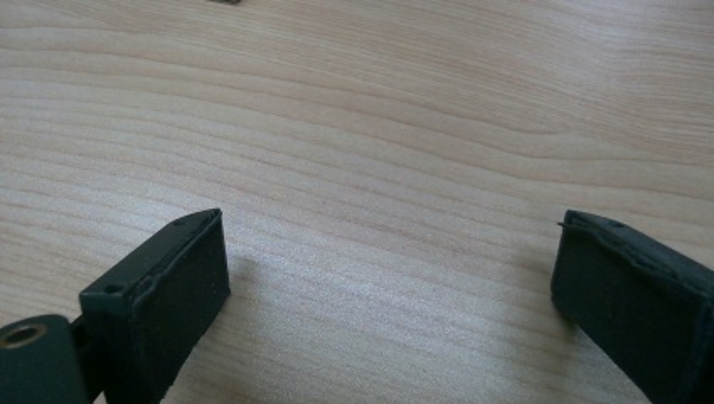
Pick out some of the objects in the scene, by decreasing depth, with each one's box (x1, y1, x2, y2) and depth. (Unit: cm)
dark object: [552, 210, 714, 404]; 6.9 cm
dark object: [0, 209, 229, 404]; 6.4 cm

